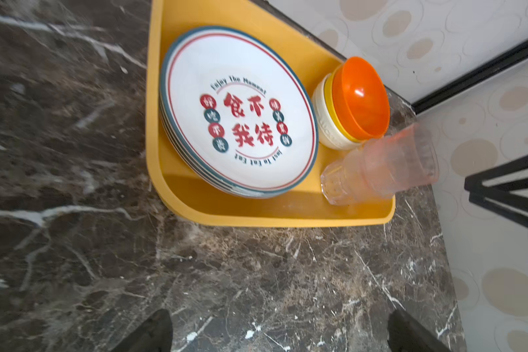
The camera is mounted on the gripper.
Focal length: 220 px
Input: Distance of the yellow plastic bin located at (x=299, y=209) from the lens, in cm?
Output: ~32.6 cm
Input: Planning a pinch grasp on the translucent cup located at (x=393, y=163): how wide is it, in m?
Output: ~0.081 m
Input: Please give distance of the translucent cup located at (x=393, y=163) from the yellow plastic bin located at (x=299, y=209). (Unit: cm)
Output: ~13.6 cm
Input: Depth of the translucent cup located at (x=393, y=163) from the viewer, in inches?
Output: ~10.9 in
